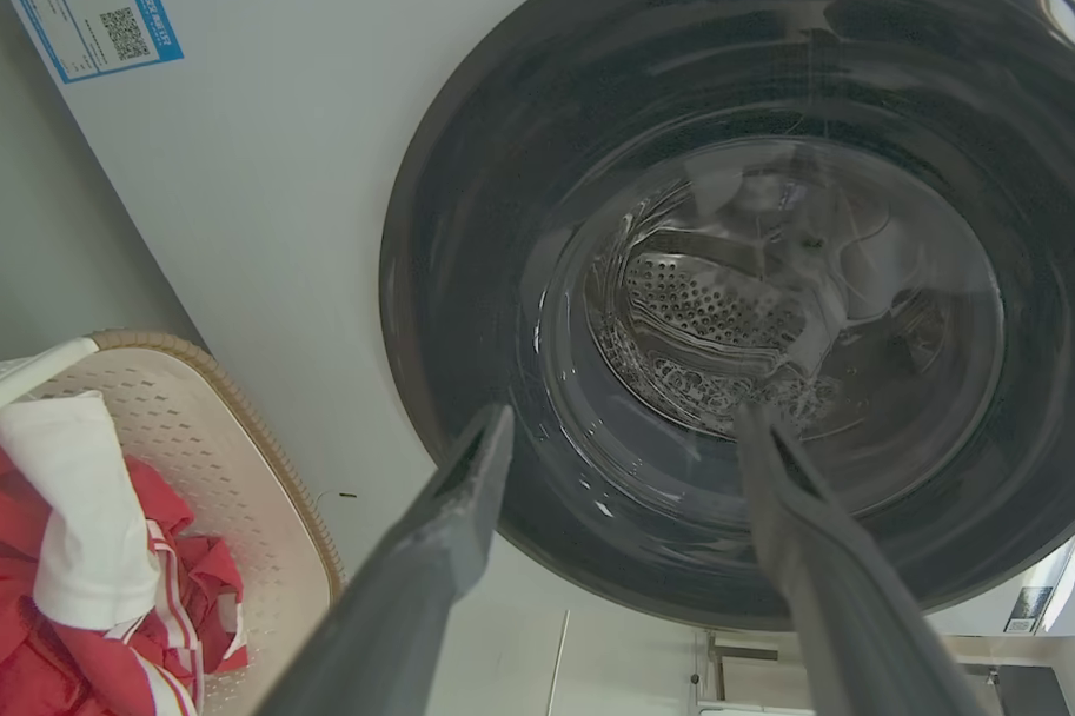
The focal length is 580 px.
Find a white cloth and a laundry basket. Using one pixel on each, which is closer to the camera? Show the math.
White cloth: pixel (55, 432), depth ≈ 31.0 cm
Laundry basket: pixel (191, 429), depth ≈ 39.6 cm
Compare the depths: 31.0 < 39.6
Closer to the camera: white cloth
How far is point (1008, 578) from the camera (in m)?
0.405
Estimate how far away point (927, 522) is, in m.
0.418
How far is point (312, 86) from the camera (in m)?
0.341
